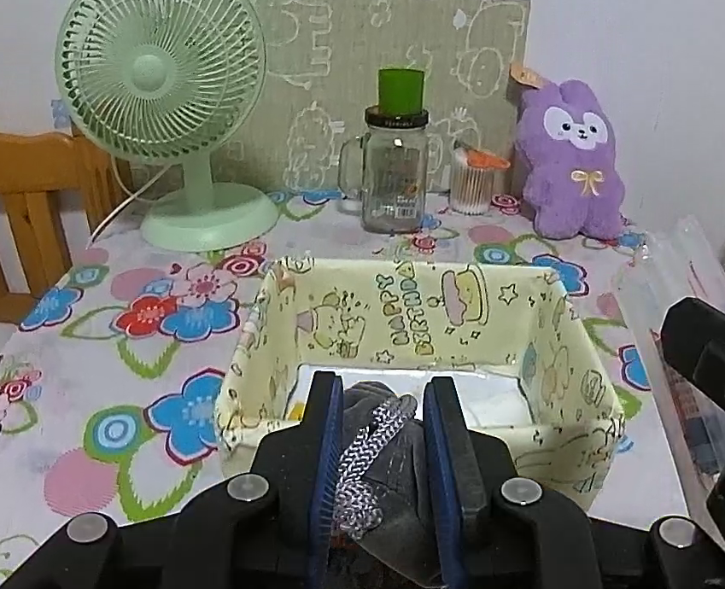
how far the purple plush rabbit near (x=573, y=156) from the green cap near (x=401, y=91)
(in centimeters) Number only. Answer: 22.6
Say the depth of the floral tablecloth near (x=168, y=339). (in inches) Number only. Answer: 16.9
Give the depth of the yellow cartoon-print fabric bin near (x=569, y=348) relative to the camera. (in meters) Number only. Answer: 0.290
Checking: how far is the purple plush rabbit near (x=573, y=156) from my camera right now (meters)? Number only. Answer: 0.584
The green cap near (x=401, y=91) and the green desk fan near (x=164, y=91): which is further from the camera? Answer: green cap
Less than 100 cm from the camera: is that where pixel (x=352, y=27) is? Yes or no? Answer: yes
